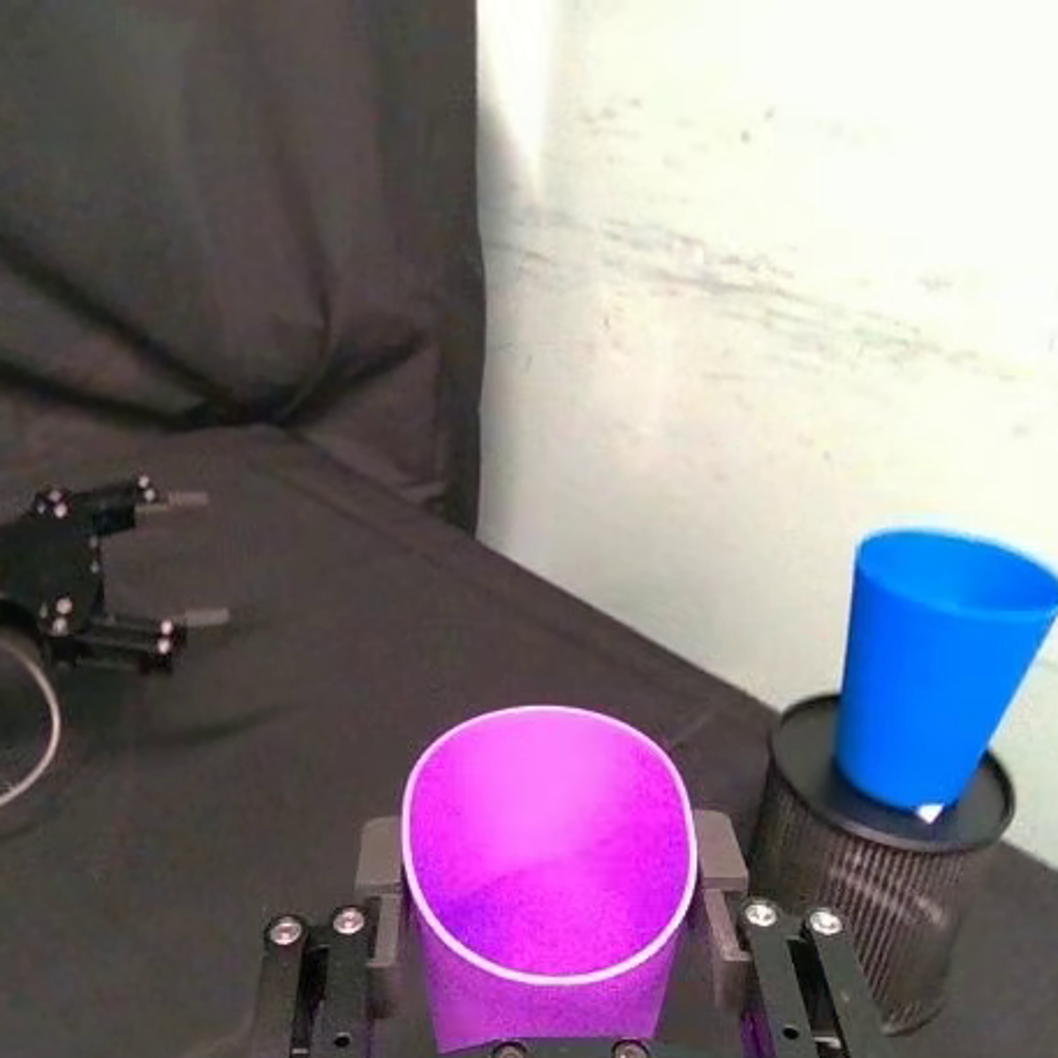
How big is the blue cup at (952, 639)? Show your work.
Real span ≈ 9.3 cm
Edge pixels: (934, 803), (964, 536)
Apparent span = √((964 − 934)² + (803 − 536)²) = 269 px
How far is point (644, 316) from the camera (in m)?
0.87
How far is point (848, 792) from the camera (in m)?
0.32
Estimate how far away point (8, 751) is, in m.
0.46
